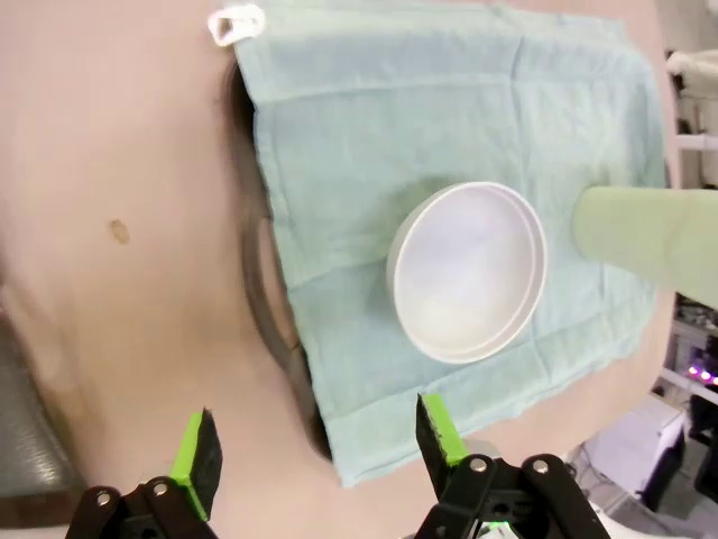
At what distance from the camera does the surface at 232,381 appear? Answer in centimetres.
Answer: 26.8 cm
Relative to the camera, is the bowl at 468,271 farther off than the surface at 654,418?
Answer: no
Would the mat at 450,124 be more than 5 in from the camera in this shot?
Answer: yes
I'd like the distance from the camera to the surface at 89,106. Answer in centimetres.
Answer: 19.6 cm
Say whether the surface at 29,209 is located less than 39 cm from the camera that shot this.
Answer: yes
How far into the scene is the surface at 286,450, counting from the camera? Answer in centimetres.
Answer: 29.5 cm
